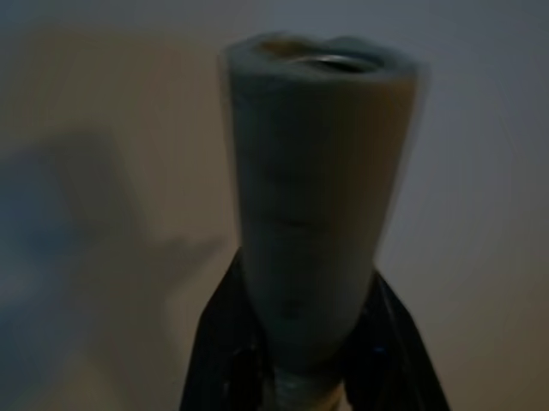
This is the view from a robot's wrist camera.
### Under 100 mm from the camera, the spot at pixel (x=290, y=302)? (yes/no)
yes

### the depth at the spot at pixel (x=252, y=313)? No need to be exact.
66 mm

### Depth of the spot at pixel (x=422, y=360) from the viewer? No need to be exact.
65 mm

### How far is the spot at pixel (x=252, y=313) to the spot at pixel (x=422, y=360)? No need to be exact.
33 mm

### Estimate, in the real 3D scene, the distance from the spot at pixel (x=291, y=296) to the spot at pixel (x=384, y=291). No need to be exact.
19 mm

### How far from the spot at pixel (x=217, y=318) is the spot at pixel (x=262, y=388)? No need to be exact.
17 mm

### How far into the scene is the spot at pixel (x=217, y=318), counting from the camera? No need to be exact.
66 mm

